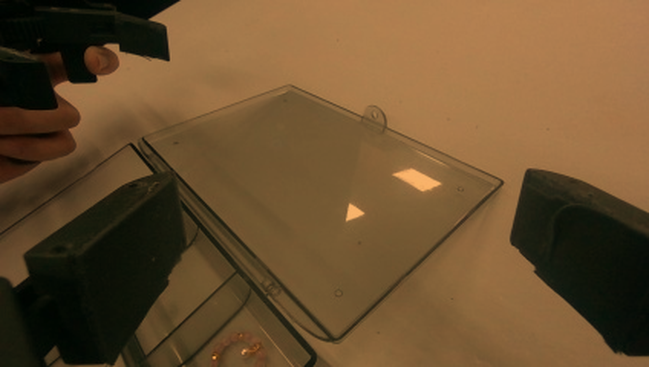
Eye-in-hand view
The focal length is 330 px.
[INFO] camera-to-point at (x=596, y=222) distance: 62 millimetres.
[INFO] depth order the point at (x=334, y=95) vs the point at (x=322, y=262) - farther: The point at (x=334, y=95).
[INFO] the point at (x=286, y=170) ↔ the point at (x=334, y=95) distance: 79 millimetres.
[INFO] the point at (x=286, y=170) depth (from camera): 222 millimetres.
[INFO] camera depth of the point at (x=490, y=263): 153 millimetres.
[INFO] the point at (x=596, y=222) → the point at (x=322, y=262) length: 129 millimetres.
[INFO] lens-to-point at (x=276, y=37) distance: 345 millimetres.
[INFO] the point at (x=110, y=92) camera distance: 359 millimetres.
